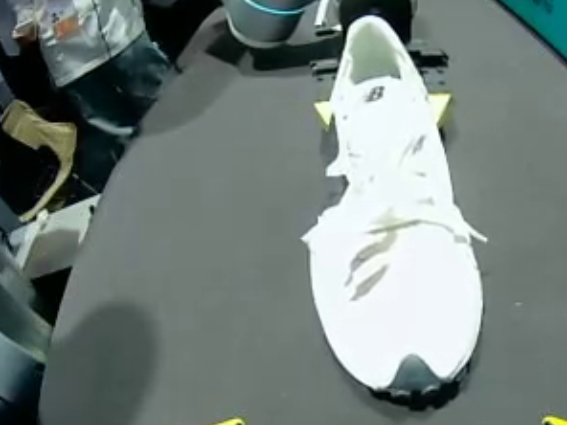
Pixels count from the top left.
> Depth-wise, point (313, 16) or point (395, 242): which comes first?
point (395, 242)
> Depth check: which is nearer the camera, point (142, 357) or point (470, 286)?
point (470, 286)
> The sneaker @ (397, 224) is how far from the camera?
212 mm
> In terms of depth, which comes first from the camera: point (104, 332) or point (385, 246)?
point (385, 246)
